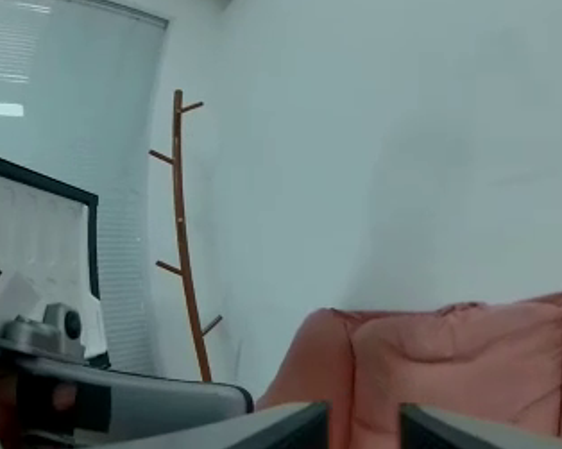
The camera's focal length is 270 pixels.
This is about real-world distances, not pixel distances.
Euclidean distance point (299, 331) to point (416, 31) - 28 in.
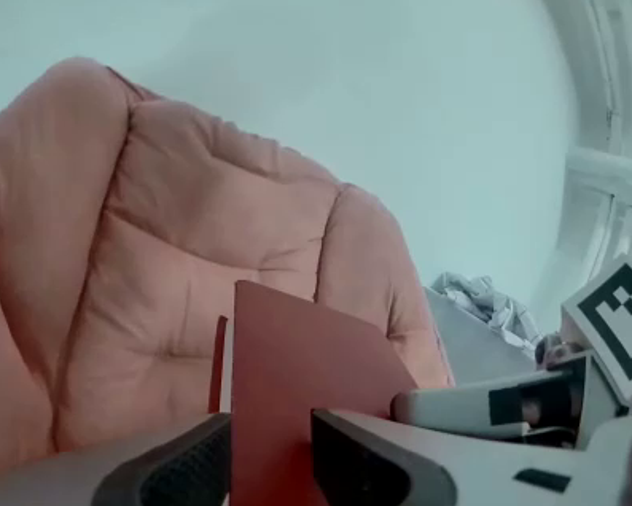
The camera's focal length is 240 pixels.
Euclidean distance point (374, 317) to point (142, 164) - 15 in.
